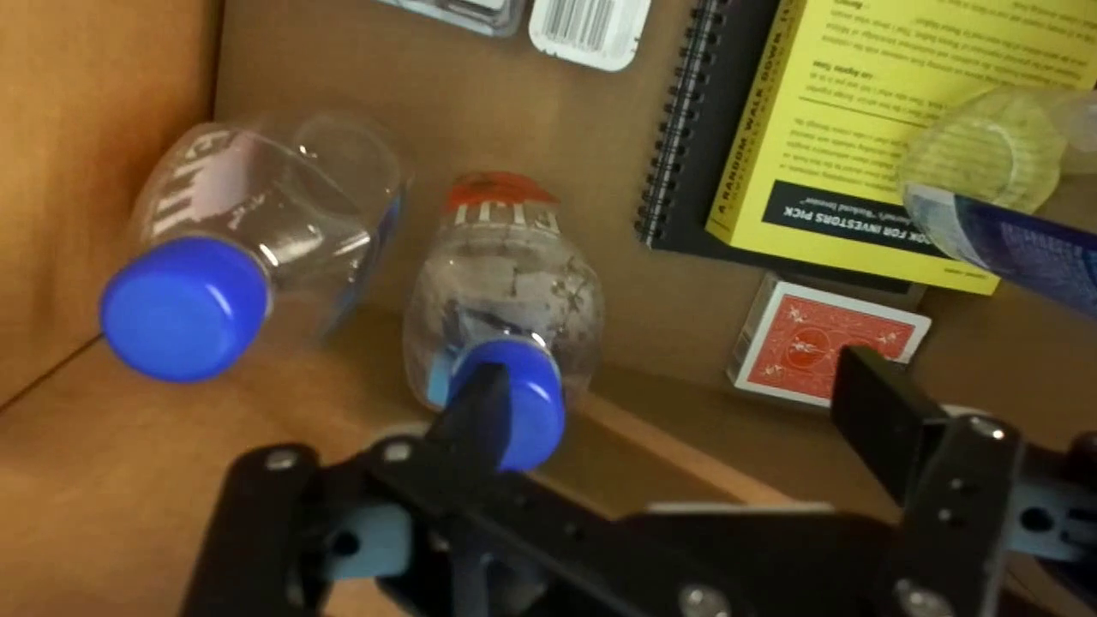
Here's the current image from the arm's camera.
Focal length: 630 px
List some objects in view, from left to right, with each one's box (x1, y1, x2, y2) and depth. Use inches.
- clear plastic bottle: [100, 111, 406, 382]; 6.6 in
- clear plastic bottle: [404, 172, 603, 470]; 7.4 in
- black spiral notebook: [635, 0, 910, 294]; 11.3 in
- yellow book: [706, 0, 1097, 295]; 10.5 in
- red playing card deck: [727, 273, 931, 407]; 13.3 in
- clear plastic bottle: [899, 87, 1097, 316]; 10.7 in

